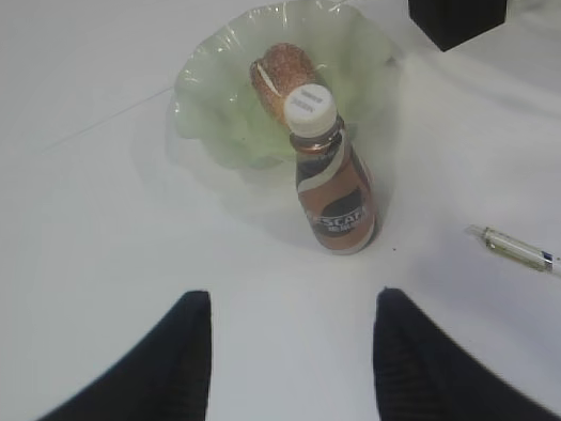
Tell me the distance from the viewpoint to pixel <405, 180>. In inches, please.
Around 18.5 in.
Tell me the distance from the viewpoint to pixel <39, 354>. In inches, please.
Around 18.8 in.
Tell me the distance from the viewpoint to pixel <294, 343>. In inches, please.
Around 16.6 in.
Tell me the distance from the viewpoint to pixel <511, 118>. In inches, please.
Around 18.6 in.
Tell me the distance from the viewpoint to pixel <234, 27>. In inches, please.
Around 22.0 in.
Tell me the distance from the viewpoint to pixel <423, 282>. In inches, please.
Around 16.5 in.
